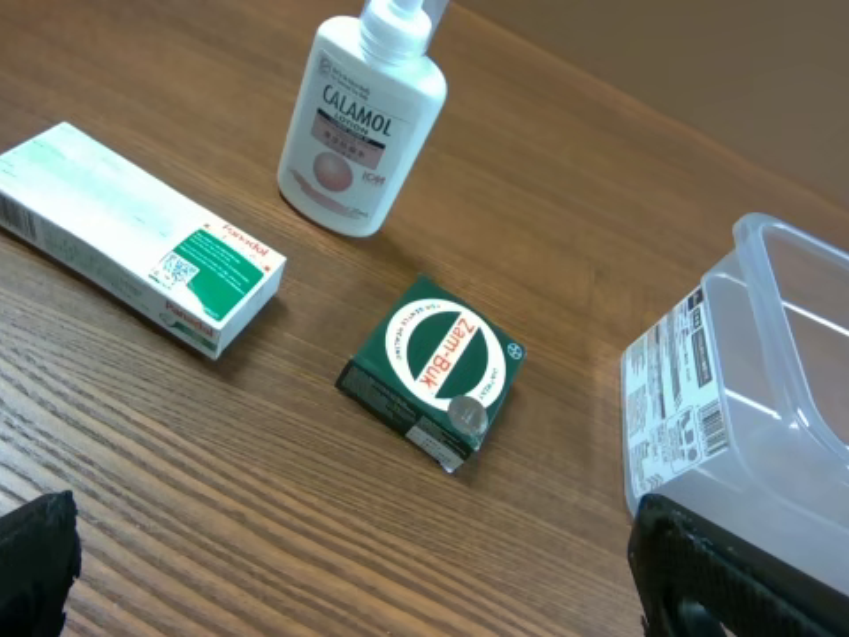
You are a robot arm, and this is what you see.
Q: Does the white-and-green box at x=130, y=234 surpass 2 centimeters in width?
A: Yes
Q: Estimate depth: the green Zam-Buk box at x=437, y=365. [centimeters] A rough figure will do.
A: It's about 24 centimeters away.
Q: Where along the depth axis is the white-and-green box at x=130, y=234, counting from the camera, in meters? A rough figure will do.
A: I'd estimate 0.23 meters.
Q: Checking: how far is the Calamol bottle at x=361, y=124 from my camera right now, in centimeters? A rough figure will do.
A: 25 centimeters or so.
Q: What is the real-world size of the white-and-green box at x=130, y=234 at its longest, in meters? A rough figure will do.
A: It comes to about 0.12 meters.
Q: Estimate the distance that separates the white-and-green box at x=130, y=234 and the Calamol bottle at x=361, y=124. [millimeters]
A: Around 109 millimeters.
